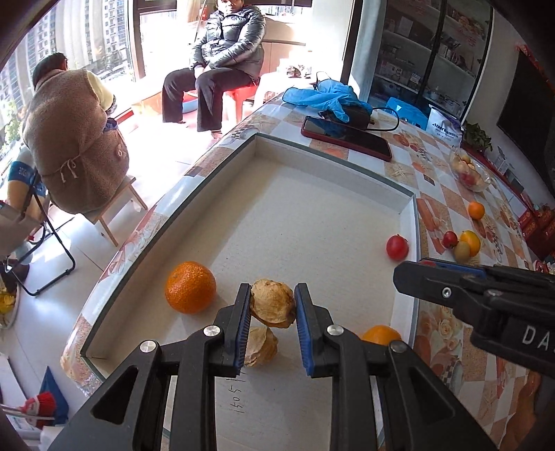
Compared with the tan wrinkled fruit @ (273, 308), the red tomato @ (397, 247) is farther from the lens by 8.2 cm.
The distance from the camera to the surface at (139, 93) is 110.1 cm.
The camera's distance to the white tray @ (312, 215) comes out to 21.4 cm.
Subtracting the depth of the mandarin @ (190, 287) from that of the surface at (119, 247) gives 64.3 cm.
